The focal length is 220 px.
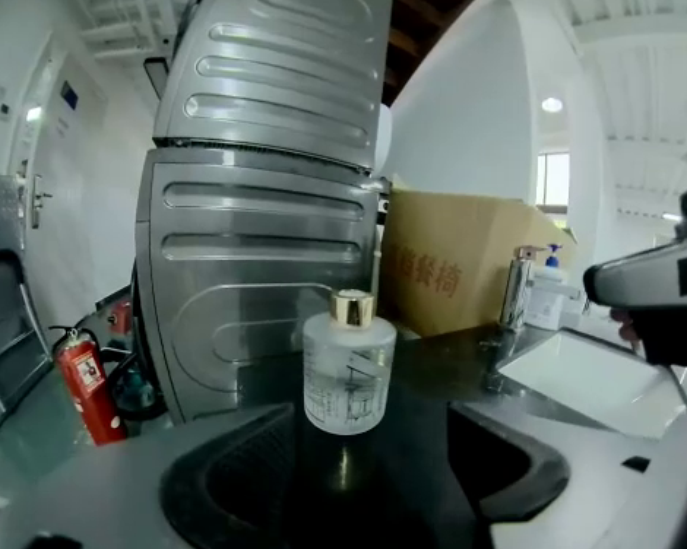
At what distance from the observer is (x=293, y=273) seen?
46.9 cm

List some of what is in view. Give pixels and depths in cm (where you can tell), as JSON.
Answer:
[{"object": "dark counter", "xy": [445, 358], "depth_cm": 27.8}, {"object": "cardboard box", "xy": [458, 272], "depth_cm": 52.8}, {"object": "bottle", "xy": [350, 375]}, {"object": "faucet", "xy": [519, 289], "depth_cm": 36.2}]

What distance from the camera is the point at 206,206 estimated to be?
376 mm

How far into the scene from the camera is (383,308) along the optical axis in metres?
0.841

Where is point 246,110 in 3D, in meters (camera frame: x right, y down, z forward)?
(-0.190, -0.318, 0.367)

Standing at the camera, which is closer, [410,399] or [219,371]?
[410,399]

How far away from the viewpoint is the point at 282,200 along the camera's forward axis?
0.435 metres

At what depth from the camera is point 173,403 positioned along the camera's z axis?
1.263 feet

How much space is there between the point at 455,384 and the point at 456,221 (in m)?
0.451

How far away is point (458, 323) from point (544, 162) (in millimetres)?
7901

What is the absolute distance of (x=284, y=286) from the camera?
465 millimetres

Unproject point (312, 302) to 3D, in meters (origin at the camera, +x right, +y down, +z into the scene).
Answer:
(-0.072, 0.064, 0.499)

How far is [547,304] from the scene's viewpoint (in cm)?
38.0

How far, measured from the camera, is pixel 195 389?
0.407m

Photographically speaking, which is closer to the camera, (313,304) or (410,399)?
(410,399)

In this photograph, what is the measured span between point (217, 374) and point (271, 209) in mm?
369

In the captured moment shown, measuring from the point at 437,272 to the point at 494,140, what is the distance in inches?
36.76

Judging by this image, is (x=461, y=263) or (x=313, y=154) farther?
(x=461, y=263)
